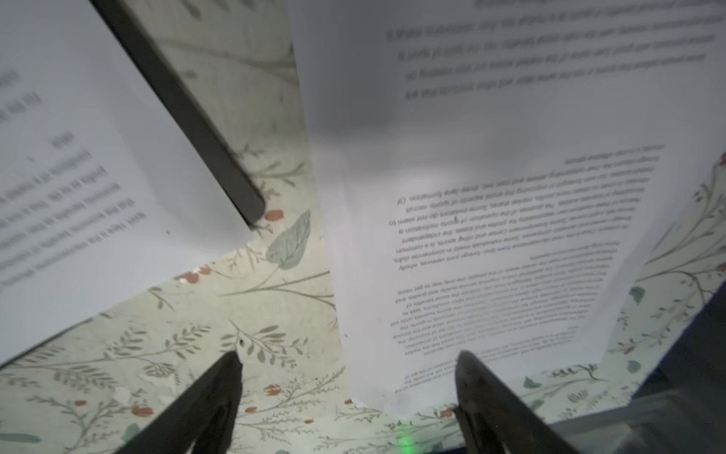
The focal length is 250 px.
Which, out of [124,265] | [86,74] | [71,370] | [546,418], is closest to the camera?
[86,74]

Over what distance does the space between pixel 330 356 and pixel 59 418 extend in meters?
0.164

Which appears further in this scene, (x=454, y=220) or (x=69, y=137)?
(x=454, y=220)

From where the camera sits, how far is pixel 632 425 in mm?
316

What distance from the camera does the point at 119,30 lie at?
7.8 centimetres

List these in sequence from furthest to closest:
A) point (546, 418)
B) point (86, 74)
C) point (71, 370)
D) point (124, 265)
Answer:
point (546, 418) > point (71, 370) > point (124, 265) > point (86, 74)

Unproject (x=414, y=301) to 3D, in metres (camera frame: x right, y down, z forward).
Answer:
(0.038, 0.045, 0.154)

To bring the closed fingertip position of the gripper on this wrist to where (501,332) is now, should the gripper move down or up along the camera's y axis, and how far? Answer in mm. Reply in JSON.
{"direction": "down", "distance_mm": 24}

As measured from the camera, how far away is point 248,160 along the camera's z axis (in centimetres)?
10.2

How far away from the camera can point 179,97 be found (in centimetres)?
8.8

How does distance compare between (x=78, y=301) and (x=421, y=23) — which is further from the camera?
(x=78, y=301)

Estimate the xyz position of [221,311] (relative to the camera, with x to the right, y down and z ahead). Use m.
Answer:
(-0.069, 0.045, 0.135)

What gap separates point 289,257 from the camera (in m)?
0.126

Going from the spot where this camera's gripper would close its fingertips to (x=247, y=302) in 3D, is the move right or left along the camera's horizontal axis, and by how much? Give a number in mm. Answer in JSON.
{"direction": "left", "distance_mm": 54}

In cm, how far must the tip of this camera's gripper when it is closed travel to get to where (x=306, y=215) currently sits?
6.1

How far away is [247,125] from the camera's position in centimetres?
9.6

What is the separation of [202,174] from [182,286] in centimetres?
5.7

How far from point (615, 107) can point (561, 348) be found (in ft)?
0.577

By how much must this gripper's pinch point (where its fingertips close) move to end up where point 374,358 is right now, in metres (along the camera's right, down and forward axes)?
(0.016, 0.036, 0.078)

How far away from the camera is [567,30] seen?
0.323ft

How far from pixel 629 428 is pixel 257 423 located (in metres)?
0.450

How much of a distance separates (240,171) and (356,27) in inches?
2.59

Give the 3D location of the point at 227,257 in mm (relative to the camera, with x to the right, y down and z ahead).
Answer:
(-59, 16, 121)

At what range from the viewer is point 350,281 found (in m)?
0.139

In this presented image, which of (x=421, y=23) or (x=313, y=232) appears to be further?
(x=313, y=232)

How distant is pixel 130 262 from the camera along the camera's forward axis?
0.368 ft

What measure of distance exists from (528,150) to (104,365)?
0.797 feet
